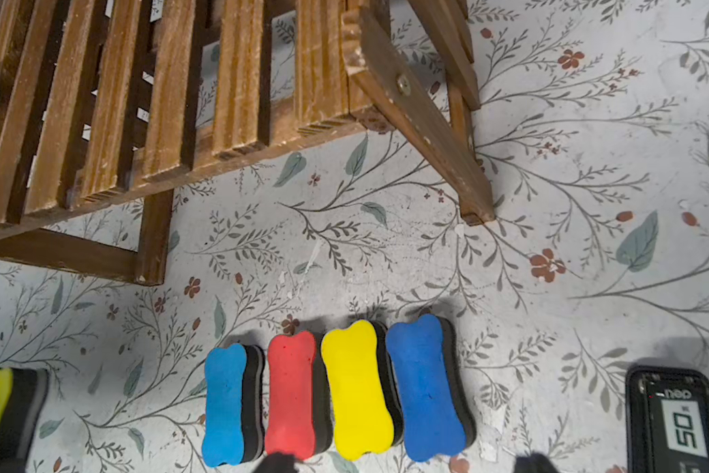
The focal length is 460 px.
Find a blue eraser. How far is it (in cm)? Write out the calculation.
Location: (422, 340)
Opposite edges: (399, 393), (460, 380)
Span in the image = sqrt((460 - 399)**2 + (393 - 380)**2) = 62 px
Physical span ~ 3.5 cm
Distance = focal length * physical span / span in the image = 460 * 3.5 / 62 = 26.0 cm
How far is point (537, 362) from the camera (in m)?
0.258
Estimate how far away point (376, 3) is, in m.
0.182
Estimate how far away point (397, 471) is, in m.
0.271
